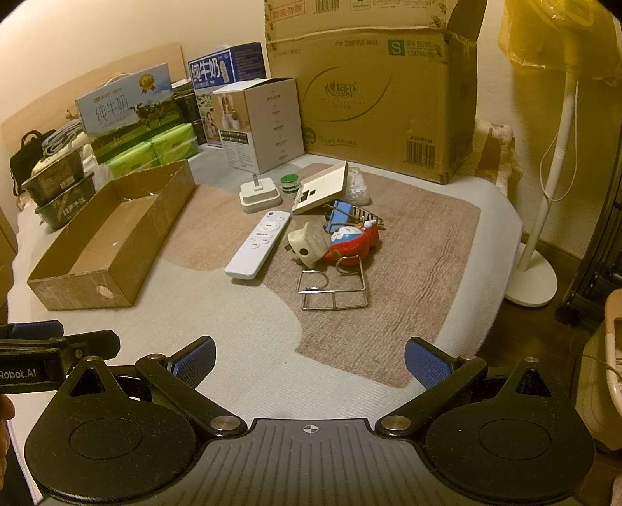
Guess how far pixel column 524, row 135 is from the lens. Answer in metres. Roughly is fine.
about 0.72 m
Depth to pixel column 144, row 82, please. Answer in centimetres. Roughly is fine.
about 56 cm
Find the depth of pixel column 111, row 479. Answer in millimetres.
about 32 mm
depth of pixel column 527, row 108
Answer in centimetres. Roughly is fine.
about 66 cm
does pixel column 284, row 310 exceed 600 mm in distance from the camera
nope
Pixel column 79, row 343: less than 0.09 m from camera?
nope
